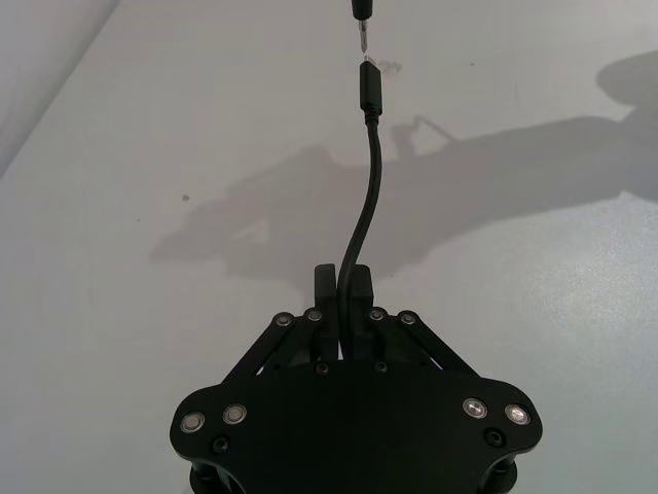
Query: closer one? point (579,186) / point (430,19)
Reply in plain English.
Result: The nearer to the camera, of point (579,186) and point (430,19), is point (579,186).
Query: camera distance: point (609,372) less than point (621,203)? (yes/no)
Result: yes
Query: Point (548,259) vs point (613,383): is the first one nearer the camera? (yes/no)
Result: no
